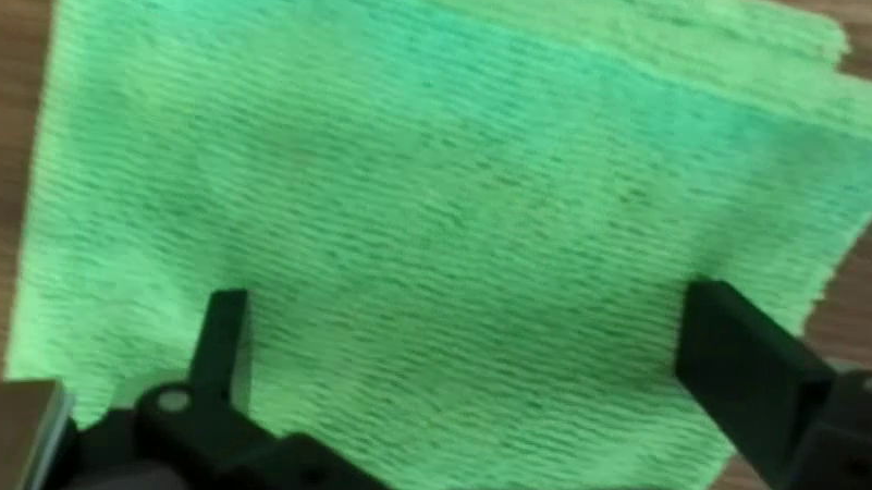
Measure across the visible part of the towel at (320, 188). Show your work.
True size ≈ 15.9 cm
Endpoints: (39, 122), (813, 304)
Apparent size = √((813 − 39)² + (304 − 122)²) = 795 px
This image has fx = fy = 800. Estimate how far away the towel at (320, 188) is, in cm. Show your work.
Distance = focal length × true size ÷ apparent size = 800 × 15.9 ÷ 795 = 16.0 cm
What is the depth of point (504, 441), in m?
0.169
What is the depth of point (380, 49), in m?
0.150
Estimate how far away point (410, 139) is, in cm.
15.4
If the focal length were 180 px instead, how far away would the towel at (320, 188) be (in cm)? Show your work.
Distance = focal length × true size ÷ apparent size = 180 × 15.9 ÷ 795 = 3.6 cm
